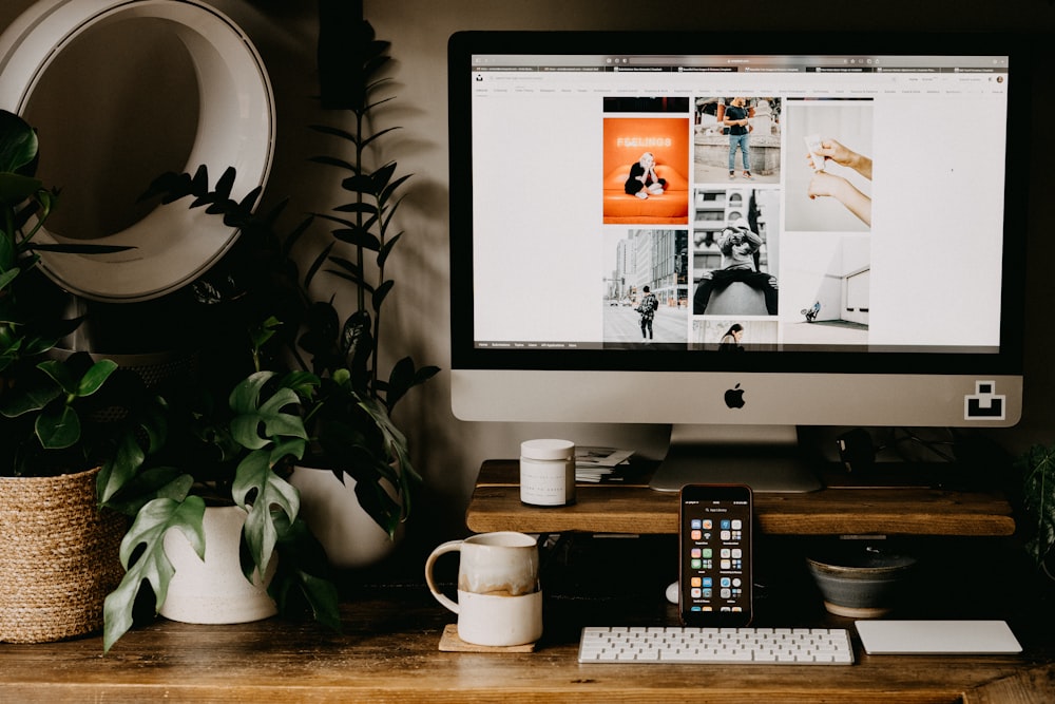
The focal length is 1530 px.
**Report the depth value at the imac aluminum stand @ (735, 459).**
Around 174.8 centimetres.

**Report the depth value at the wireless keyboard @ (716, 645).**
Around 154.8 centimetres.

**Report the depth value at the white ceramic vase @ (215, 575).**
Around 162.2 centimetres.

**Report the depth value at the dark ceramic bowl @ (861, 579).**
Around 163.5 centimetres.

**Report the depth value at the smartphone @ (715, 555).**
Around 162.2 centimetres.

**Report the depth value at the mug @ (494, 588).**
Around 155.9 centimetres.

